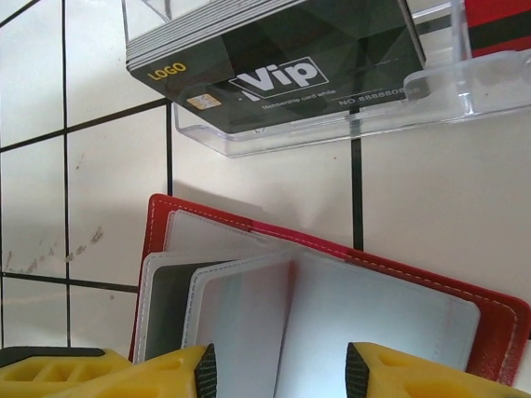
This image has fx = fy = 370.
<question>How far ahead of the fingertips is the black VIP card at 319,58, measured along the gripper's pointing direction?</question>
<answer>0.047 metres.</answer>
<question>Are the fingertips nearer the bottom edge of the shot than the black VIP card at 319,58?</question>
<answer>Yes.</answer>
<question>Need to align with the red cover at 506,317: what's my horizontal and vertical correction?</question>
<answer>Right by 0.067 metres, then up by 0.000 metres.</answer>
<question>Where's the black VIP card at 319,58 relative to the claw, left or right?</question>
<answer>Right.</answer>
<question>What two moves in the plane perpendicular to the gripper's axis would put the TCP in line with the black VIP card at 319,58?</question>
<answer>Right by 0.011 metres, then up by 0.069 metres.</answer>
